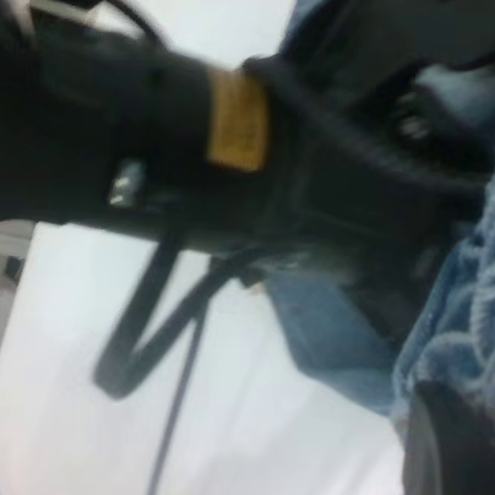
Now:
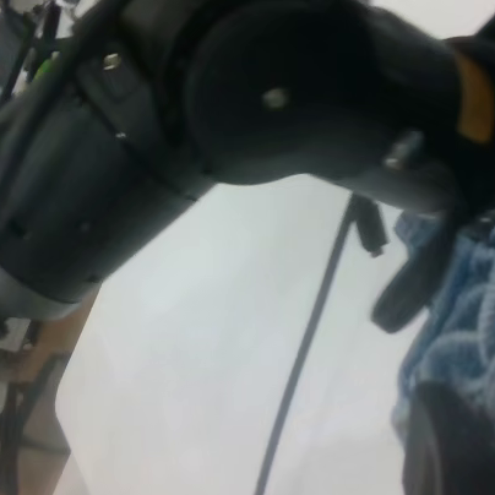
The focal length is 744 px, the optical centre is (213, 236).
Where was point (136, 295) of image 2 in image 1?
[36, 318]
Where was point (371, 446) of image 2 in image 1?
[220, 410]
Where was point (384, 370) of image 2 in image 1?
[225, 337]
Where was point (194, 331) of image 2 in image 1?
[82, 340]
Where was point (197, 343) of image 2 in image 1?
[85, 351]
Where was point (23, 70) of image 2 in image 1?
out of view
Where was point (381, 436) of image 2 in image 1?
[226, 399]
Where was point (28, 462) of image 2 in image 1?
out of view
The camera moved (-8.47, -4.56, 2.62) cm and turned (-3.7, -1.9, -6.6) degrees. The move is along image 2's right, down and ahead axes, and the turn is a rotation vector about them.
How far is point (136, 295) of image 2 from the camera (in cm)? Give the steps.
Match in image 1: (36, 318)
Lens distortion: small
Without the rotation = (36, 318) rotated by (3.7, 1.9, 6.6) degrees = (57, 250)
Disparity in x = 57 - 136 = -79 px
Pixels from centre = 57 - 213 = -156 px
Depth = (focal length * move right - pixels from centre * move ahead) / disparity = (744 * (-8.47) - (-156) * 2.62) / (-79) = (-6301.68 - (-408.72)) / (-79) = -5892.96 / (-79) = 74.6 cm
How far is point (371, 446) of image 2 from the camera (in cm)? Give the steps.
Match in image 1: (220, 410)
Lens distortion: small
Without the rotation = (220, 410) rotated by (3.7, 1.9, 6.6) degrees = (227, 361)
Disparity in x = 227 - 371 = -144 px
Pixels from centre = 227 - 213 = 14 px
Depth = (focal length * move right - pixels from centre * move ahead) / disparity = (744 * (-8.47) - 14 * 2.62) / (-144) = (-6301.68 - 36.68) / (-144) = -6338.36 / (-144) = 44.0 cm
